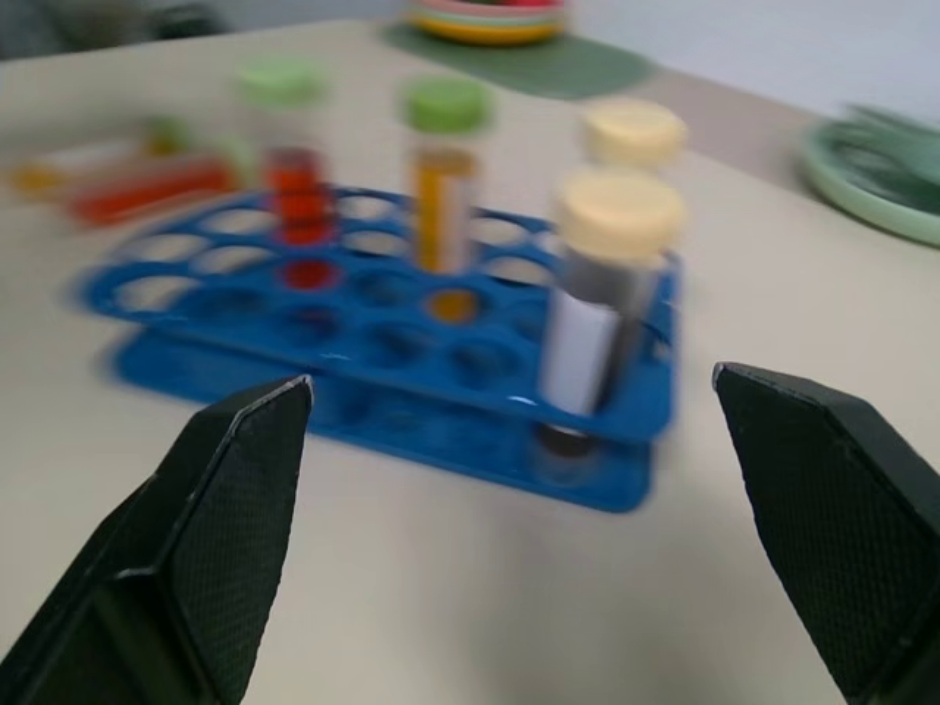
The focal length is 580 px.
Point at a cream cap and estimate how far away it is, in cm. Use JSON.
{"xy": [619, 216], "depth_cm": 16.1}
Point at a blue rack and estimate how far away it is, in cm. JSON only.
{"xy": [419, 366], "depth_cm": 21.5}
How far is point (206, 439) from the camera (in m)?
0.071
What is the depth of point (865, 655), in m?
0.064
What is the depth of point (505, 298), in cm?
25.1
